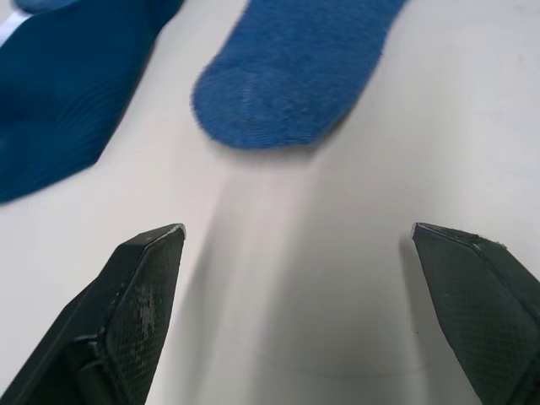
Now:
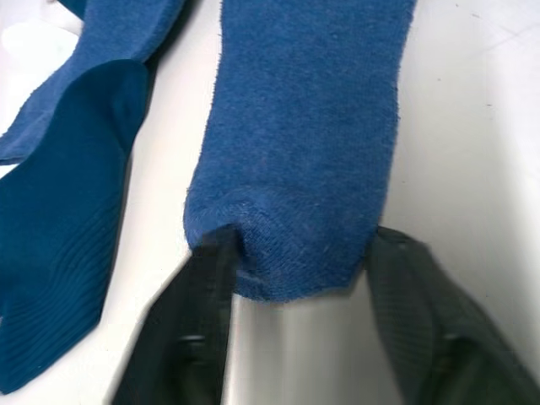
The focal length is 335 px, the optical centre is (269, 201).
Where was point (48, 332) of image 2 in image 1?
[48, 159]
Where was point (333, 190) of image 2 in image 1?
[320, 81]
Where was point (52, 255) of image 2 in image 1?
[70, 95]
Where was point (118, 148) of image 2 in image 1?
[148, 28]
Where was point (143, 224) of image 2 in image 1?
[155, 92]
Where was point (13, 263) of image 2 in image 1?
[32, 93]
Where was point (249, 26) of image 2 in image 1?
out of view
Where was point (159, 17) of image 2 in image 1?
out of view
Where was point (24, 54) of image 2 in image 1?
out of view
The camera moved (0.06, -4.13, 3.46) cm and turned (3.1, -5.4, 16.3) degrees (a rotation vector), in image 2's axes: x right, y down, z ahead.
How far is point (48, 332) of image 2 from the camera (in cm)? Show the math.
Same point in image 1: (48, 159)
Lens distortion: small
Corrected for the turn = (48, 159) rotated by (-3.1, 5.4, -16.3) degrees = (90, 235)
Disparity in y = 235 - 332 = -97 px
Pixels from centre = 235 - 201 = 34 px
Depth = (focal length * move down - pixels from centre * move ahead) / disparity = (335 * (-4.13) - 34 * 3.46) / (-97) = (-1383.55 - 117.64) / (-97) = -1501.19 / (-97) = 15.5 cm
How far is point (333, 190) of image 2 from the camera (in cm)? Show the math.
Same point in image 1: (320, 81)
Lens distortion: small
Corrected for the turn = (320, 81) rotated by (-3.1, 5.4, -16.3) degrees = (318, 86)
Disparity in y = 86 - 190 = -104 px
Pixels from centre = 86 - 201 = -115 px
Depth = (focal length * move down - pixels from centre * move ahead) / disparity = (335 * (-4.13) - (-115) * 3.46) / (-104) = (-1383.55 - (-397.9)) / (-104) = -985.65 / (-104) = 9.5 cm
